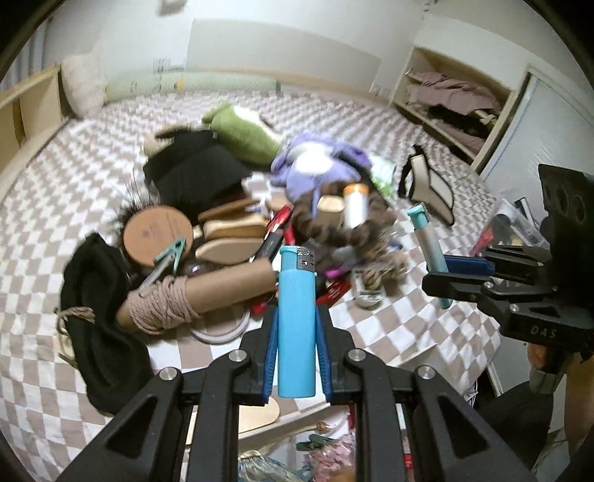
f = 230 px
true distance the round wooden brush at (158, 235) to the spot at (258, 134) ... 30.4 cm
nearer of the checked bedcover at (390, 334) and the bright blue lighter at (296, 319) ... the bright blue lighter
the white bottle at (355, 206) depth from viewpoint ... 34.5 cm
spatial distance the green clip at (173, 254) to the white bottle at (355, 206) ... 27.1 cm
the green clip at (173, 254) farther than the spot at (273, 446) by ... 6.5 cm
